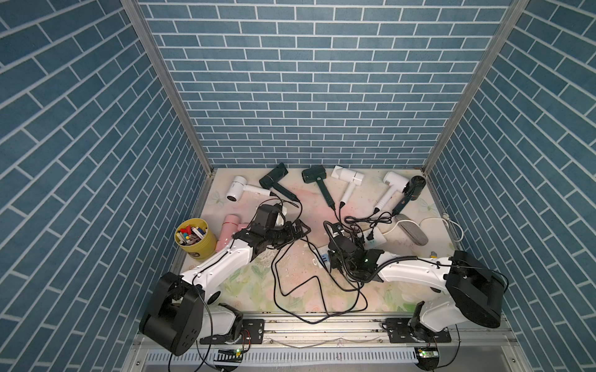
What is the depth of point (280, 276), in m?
0.869
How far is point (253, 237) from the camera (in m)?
0.625
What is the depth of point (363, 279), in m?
0.619
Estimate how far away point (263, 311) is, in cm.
81.4
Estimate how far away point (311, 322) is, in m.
0.776
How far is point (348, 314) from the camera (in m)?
0.784
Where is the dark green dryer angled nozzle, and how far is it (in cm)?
(271, 180), 111.4 cm
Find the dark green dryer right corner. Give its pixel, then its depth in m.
(412, 190), 1.068 m
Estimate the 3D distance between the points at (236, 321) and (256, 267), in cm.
25.3
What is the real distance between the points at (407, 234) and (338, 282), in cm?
36.7
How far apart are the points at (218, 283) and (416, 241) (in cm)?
77.7
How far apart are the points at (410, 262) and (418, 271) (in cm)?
3.3
